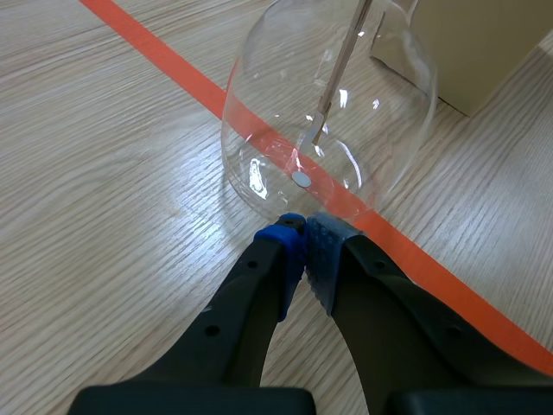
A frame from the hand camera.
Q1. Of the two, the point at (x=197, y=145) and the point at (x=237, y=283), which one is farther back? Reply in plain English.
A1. Looking at the point at (x=197, y=145) and the point at (x=237, y=283), the one further back is the point at (x=197, y=145).

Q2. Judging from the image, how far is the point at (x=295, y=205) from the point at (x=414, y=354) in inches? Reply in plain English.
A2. The distance of the point at (x=295, y=205) from the point at (x=414, y=354) is about 5 inches.

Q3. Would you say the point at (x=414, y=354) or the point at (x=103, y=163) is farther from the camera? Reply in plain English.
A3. Comparing the point at (x=414, y=354) with the point at (x=103, y=163), the object at greater depth is the point at (x=103, y=163).

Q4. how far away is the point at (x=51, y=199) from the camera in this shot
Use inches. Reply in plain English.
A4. The distance between the lens and the point at (x=51, y=199) is 7 inches.

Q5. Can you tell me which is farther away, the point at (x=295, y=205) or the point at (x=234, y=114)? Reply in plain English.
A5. Seen from the camera, of the point at (x=295, y=205) and the point at (x=234, y=114) the further one is the point at (x=234, y=114).

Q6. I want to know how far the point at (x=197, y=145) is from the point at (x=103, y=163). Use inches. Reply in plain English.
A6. The distance from the point at (x=197, y=145) to the point at (x=103, y=163) is 2 inches.

